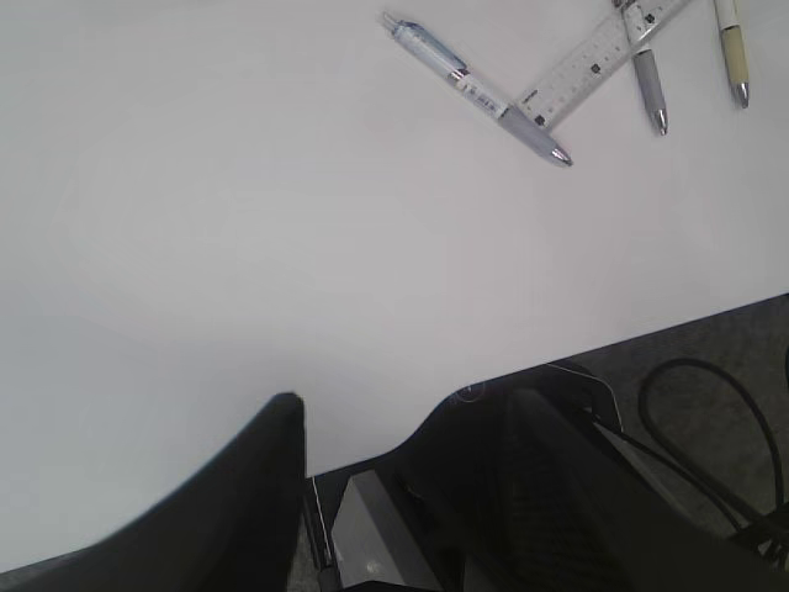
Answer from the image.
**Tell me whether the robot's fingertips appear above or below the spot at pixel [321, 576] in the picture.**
above

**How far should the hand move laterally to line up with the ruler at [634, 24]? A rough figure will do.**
6 inches right

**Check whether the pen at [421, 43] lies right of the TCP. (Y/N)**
Y

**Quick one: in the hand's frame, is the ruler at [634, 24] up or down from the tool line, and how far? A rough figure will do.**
3 inches up

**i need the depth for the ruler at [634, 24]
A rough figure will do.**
approximately 16 inches

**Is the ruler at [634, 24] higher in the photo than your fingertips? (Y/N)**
Y

